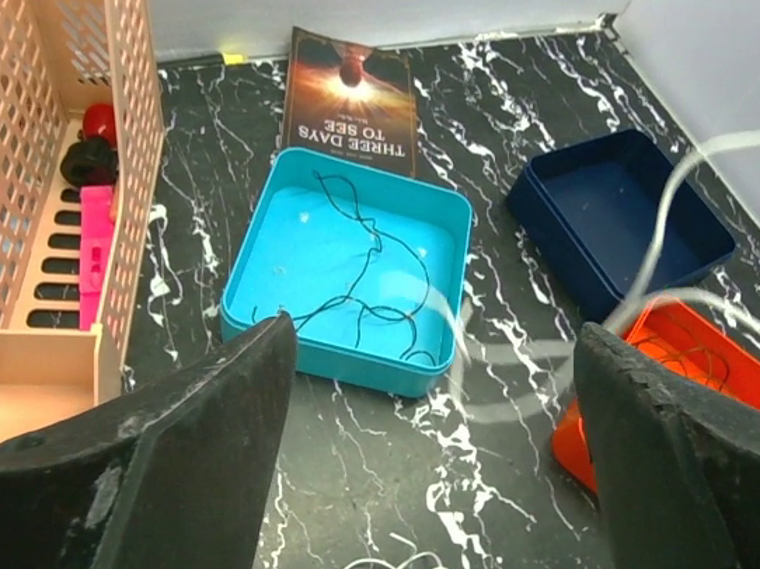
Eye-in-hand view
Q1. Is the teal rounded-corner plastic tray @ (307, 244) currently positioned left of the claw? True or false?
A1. True.

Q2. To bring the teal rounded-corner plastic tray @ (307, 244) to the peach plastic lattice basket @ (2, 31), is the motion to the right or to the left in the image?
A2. Left.

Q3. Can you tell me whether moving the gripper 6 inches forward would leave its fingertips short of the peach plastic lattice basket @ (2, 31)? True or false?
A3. True.

